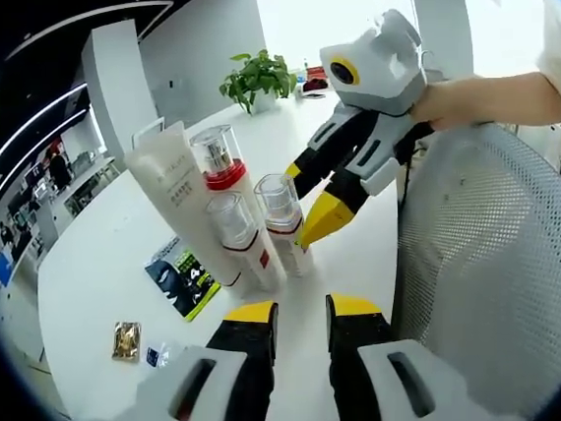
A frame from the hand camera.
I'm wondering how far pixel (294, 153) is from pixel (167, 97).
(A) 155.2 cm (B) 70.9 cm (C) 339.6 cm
C
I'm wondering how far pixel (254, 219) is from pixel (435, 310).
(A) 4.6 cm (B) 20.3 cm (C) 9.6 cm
B
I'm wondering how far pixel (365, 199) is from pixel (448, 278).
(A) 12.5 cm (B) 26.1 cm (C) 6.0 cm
A
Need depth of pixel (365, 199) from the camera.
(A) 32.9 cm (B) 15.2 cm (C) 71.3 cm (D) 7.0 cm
B
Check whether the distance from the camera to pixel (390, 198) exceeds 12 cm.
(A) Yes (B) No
A
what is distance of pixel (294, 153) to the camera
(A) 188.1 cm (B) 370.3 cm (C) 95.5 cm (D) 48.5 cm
D
